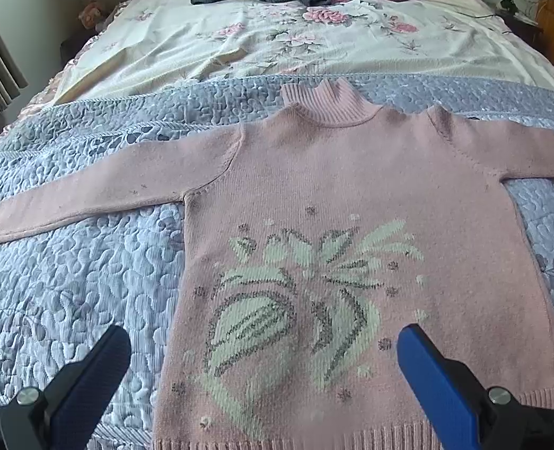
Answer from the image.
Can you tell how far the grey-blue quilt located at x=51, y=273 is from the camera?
13.4 inches
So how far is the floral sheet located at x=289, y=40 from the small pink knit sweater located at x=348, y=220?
24.9 inches
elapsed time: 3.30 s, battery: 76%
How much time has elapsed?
The elapsed time is 3.30 s.
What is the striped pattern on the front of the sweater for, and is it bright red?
The design on the front of the sweater is not bright red stripes; it is a pale green, plant-like pattern with darker outlines.
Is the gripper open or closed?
It is open.
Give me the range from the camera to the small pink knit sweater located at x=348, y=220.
15.3 inches
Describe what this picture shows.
A pink knit sweater with a pale green design on its front is spread out on a quilted bed cover, with a flowery sheet behind it and two gripper fingers in the foreground.
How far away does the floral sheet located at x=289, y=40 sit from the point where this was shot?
30.7 inches
